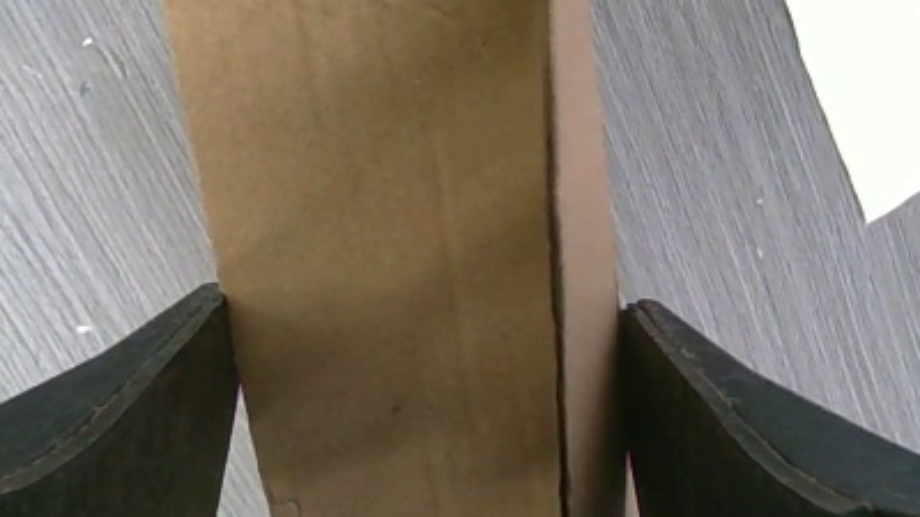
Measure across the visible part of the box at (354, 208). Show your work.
True span ≈ 5.9 cm
Opposite edges: (210, 223), (606, 182)
Apparent span = √((606 - 210)² + (223 - 182)²) = 398 px
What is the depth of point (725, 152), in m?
0.35
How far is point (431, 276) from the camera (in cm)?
12.4
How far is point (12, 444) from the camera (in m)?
0.08
